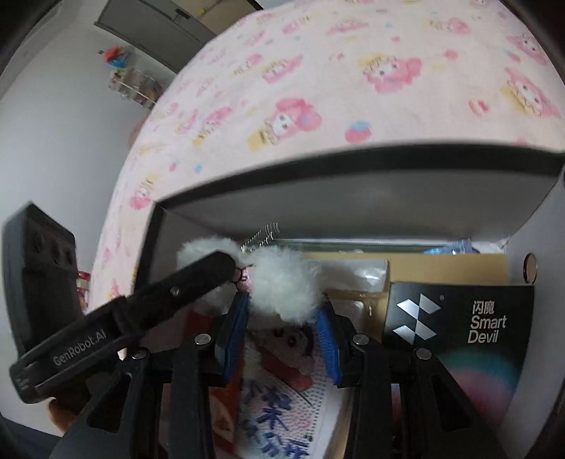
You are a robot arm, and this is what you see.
viewer distance to the point at (168, 268): 7.6 inches
viewer distance to the point at (289, 119): 9.5 inches
viewer distance to the point at (260, 121): 10.8 inches
